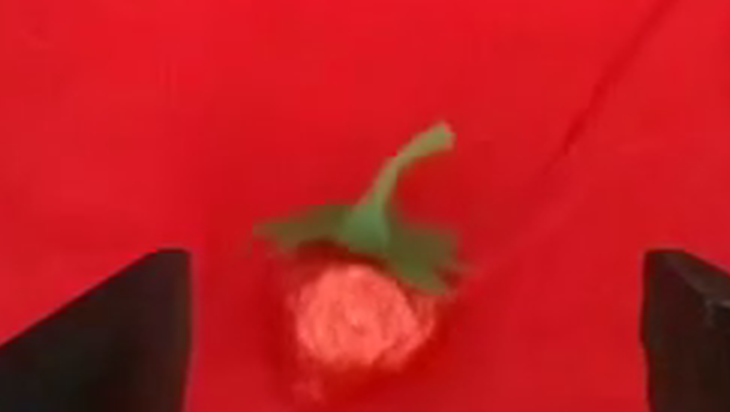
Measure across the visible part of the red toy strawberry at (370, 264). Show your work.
Physical span: about 3.3 cm
Endpoints: (283, 284), (456, 245)
Span in the image = sqrt((456 - 283)^2 + (284 - 245)^2) = 177 px
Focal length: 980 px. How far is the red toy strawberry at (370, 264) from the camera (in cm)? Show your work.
Depth = focal length * physical span / span in the image = 980 * 3.3 / 177 = 18.3 cm
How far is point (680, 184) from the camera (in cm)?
17.8
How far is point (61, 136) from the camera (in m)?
0.194
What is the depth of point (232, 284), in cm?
18.3
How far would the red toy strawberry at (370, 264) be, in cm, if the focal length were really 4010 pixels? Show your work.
Depth = focal length * physical span / span in the image = 4010 * 3.3 / 177 = 74.8 cm
